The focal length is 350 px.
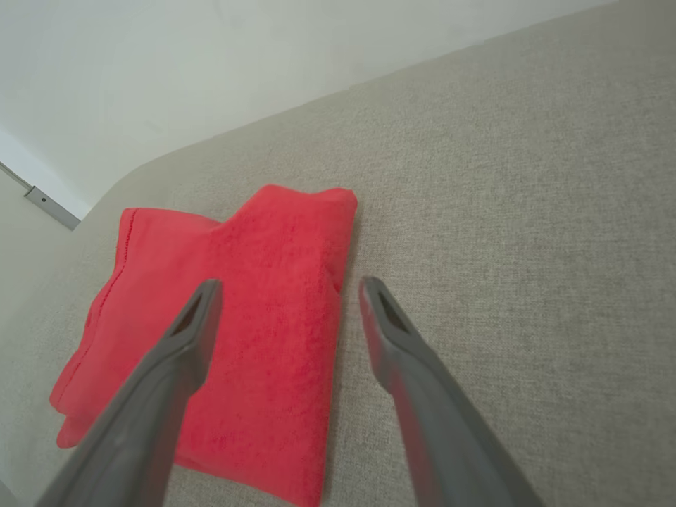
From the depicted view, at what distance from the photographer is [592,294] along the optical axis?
5.51 inches

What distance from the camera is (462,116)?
0.817 feet

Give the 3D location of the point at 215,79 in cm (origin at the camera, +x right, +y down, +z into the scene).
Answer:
(-21.2, -29.9, 60.3)

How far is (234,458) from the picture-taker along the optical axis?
145 mm

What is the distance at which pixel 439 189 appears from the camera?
0.211 m

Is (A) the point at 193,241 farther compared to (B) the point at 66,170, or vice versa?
(B) the point at 66,170

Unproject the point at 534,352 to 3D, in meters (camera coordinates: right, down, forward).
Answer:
(0.074, 0.038, 0.136)

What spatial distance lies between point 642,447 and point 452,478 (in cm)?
9.2

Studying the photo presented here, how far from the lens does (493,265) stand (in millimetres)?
165

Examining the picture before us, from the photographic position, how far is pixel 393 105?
0.308 metres

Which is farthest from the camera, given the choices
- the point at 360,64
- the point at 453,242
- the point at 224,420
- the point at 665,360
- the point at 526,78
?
the point at 360,64

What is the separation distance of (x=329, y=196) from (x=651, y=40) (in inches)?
8.27

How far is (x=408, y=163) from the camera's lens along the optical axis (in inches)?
9.43

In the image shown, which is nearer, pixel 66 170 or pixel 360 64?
pixel 360 64

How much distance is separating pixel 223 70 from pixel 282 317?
564mm

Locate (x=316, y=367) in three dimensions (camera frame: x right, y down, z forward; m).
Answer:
(-0.010, 0.052, 0.155)

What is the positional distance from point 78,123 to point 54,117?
0.076 meters

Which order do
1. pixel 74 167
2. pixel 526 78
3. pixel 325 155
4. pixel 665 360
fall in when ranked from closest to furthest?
pixel 665 360 < pixel 526 78 < pixel 325 155 < pixel 74 167

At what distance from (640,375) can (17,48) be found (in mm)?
1046

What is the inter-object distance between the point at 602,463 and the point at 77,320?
0.425 m

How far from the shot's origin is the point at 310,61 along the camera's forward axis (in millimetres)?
540

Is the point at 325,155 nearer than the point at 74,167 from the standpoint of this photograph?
Yes

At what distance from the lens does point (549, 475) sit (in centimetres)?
11.2
